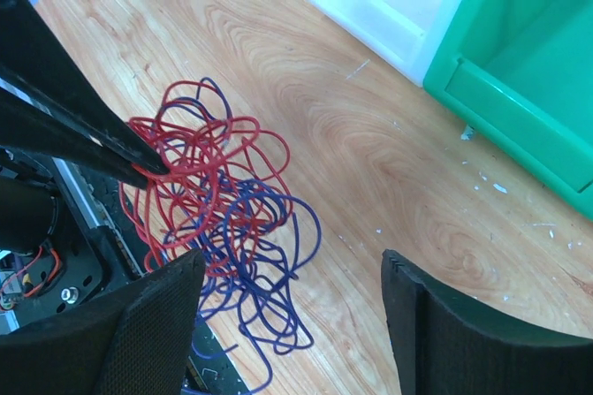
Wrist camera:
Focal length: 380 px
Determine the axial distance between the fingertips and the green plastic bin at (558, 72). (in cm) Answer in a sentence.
For the fingertips to be even with the green plastic bin at (558, 72), the arm must advance 13.4 cm.
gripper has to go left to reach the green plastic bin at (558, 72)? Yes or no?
No.
